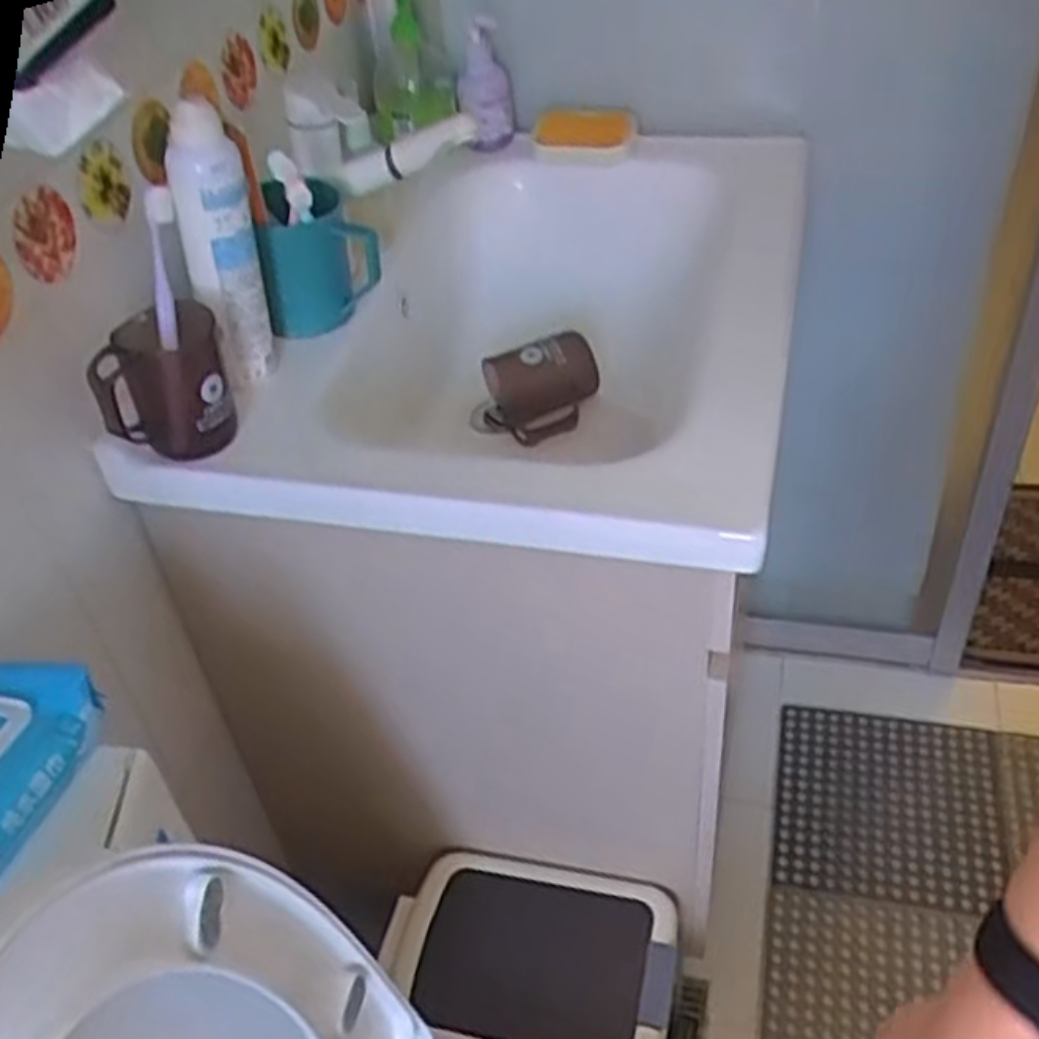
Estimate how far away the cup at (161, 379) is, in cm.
74.3
